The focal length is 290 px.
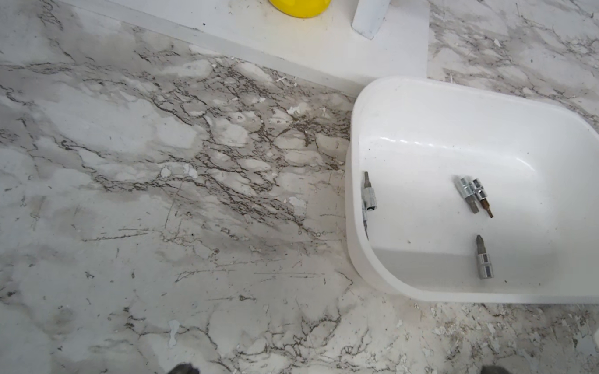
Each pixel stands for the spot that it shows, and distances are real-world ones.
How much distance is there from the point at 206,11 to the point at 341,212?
0.690 feet

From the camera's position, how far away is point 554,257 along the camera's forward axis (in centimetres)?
25.7

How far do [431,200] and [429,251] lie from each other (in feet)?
0.152

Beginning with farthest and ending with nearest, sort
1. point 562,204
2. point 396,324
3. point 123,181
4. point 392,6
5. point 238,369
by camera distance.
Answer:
point 392,6 → point 562,204 → point 123,181 → point 396,324 → point 238,369

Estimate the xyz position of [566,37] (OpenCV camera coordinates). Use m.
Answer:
(0.389, -0.203, 0.398)

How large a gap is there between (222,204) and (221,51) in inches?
5.54

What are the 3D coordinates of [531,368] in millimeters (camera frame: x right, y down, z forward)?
(198, 145, 216)

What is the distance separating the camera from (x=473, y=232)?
0.256m

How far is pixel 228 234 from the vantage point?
0.233 metres

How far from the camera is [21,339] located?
0.642 ft

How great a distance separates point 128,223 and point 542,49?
1.709 feet

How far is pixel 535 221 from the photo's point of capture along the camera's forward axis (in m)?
0.269

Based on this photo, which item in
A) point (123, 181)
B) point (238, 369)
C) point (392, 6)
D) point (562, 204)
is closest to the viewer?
point (238, 369)

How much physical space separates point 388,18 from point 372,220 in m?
0.220

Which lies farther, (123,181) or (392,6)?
(392,6)

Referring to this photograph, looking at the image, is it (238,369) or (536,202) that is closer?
(238,369)

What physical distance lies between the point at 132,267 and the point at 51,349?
5.9cm

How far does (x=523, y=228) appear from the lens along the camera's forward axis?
0.265m

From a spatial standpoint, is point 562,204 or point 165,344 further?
point 562,204

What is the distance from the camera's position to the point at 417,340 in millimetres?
216

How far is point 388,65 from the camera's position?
0.997 ft

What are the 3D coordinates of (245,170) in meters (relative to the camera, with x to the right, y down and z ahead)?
(-0.042, -0.011, 0.256)

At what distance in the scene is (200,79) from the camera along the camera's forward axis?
28.4cm
